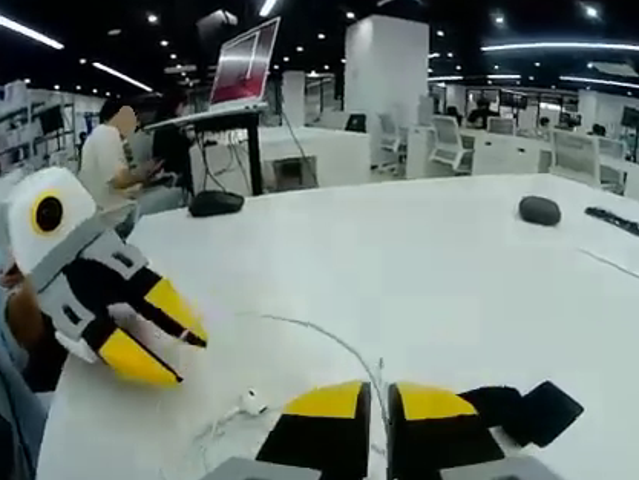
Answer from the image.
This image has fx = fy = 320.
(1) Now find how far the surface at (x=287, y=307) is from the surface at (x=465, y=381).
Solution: 15.2 centimetres
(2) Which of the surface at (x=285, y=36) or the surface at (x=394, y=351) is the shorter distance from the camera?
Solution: the surface at (x=394, y=351)
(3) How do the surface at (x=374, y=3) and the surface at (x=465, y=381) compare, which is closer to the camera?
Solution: the surface at (x=465, y=381)
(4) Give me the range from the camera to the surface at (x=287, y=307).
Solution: 26.6 centimetres
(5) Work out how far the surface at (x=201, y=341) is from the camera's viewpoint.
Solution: 16.7 centimetres
